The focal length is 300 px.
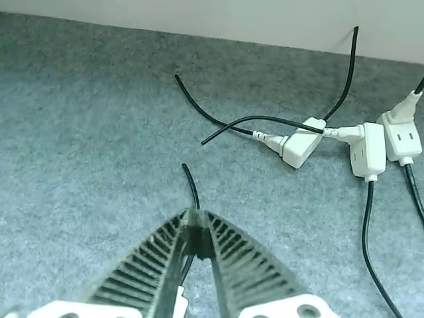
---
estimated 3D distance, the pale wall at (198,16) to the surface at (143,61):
9.2 centimeters
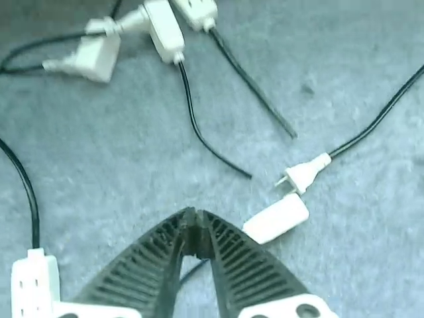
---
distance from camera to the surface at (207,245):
11.0 centimeters
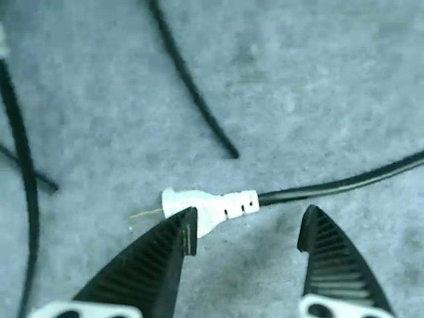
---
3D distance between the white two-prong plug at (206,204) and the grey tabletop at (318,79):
7.0 centimeters
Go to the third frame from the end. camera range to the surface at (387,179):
29.9 centimeters
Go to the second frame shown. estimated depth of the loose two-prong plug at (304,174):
24.6 centimeters
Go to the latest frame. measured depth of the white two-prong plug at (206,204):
13.3 centimeters
